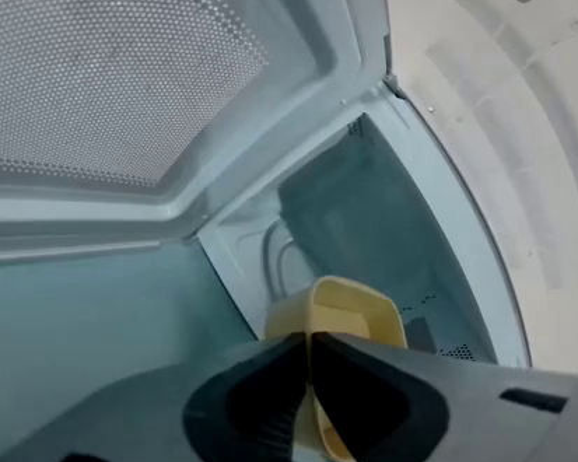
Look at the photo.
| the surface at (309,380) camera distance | 10 centimetres |
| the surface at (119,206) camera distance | 13 centimetres |
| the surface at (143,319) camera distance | 15 centimetres |
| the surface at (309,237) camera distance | 41 centimetres |
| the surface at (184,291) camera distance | 20 centimetres |
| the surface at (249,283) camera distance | 22 centimetres |
